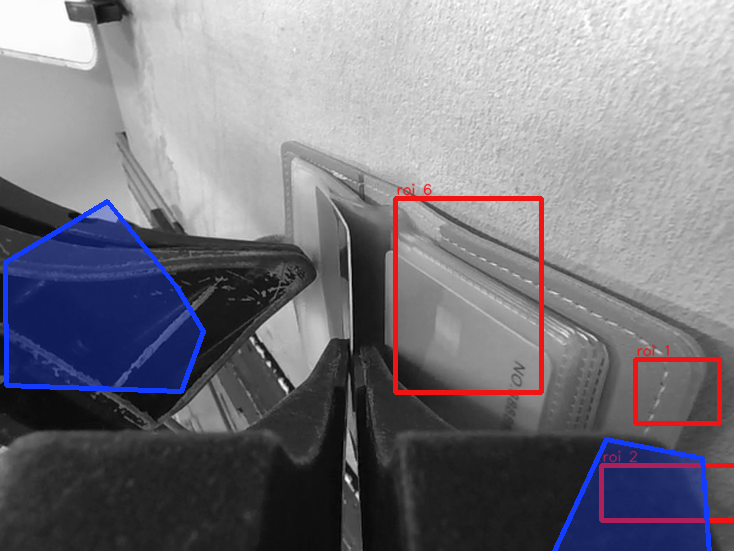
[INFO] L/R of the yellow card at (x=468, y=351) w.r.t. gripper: right
